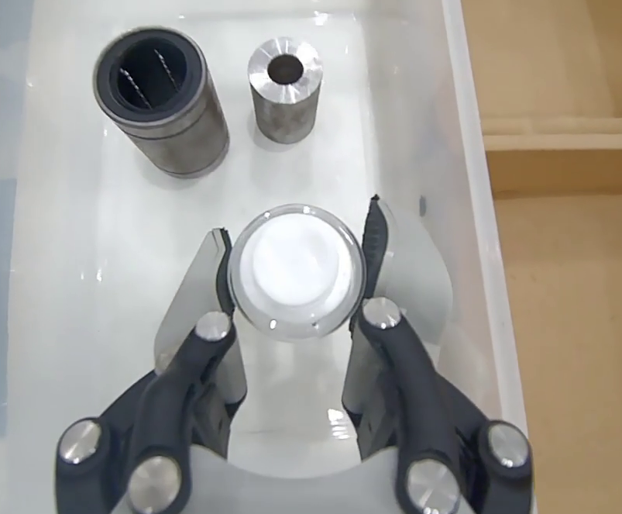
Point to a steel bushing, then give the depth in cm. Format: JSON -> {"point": [283, 97], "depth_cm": 18}
